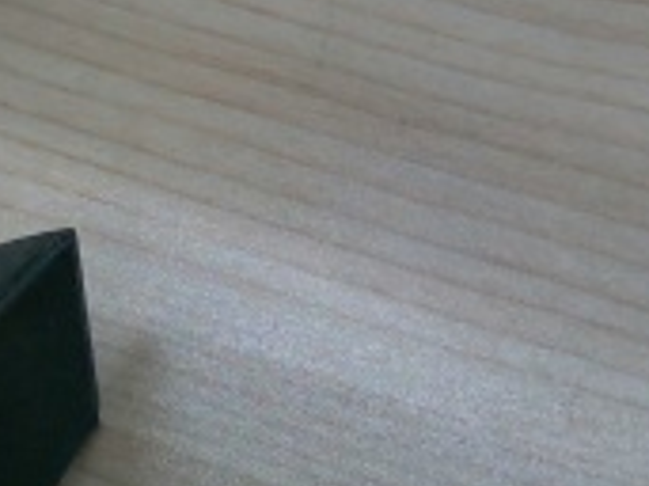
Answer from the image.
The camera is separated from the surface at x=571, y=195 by 10.6 centimeters.
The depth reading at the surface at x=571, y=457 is 9.3 centimeters.
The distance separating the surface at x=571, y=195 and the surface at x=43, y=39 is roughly 7.9 centimeters.
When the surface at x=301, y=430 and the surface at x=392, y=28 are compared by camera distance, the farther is the surface at x=392, y=28.
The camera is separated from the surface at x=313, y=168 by 11.1 centimeters.
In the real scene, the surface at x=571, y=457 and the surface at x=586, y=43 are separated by 5.9 centimeters, point to point.
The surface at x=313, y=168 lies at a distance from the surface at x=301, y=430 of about 3.5 centimeters.
